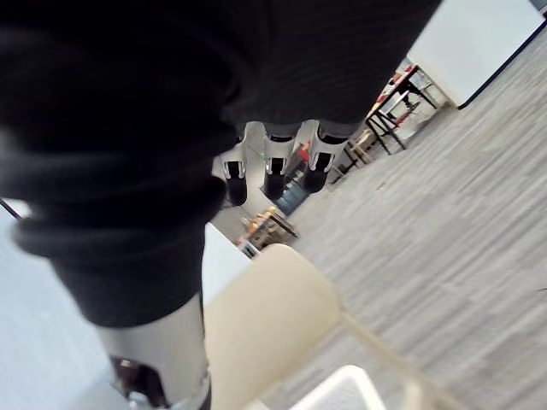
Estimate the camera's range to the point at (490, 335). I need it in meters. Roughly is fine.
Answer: Depth: 0.80 m.
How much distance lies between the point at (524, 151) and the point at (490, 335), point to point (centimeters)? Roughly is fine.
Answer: About 111 cm apart.
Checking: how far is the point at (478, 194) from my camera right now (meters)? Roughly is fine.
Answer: Roughly 1.41 m.
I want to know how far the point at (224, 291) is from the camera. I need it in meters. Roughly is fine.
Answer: Depth: 0.52 m.
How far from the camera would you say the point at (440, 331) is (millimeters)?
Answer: I'd say 970 mm.
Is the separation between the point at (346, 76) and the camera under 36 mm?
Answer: no
